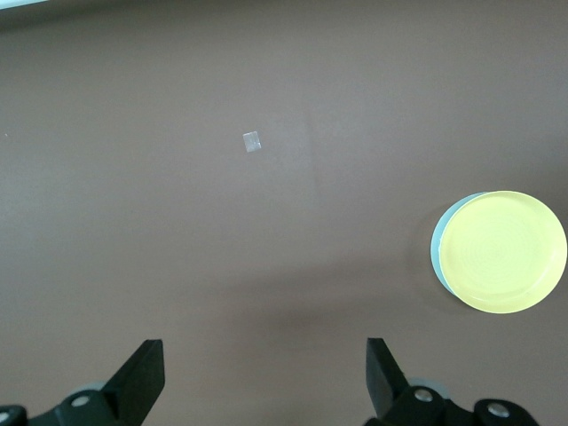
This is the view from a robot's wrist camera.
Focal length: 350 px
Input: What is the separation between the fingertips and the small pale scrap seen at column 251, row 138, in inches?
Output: 16.9in
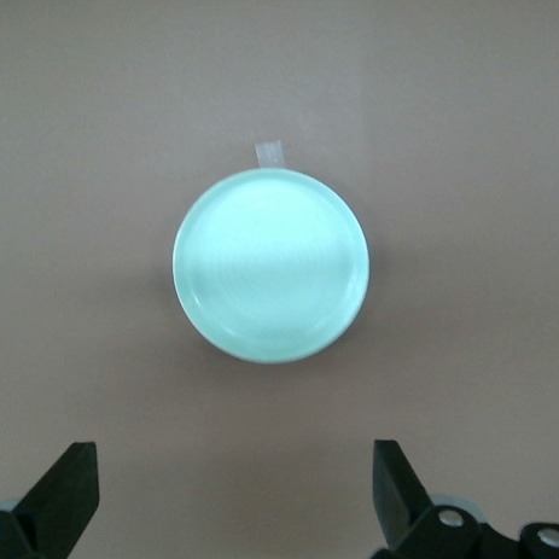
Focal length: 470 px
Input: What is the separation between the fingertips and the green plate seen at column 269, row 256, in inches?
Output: 11.7in
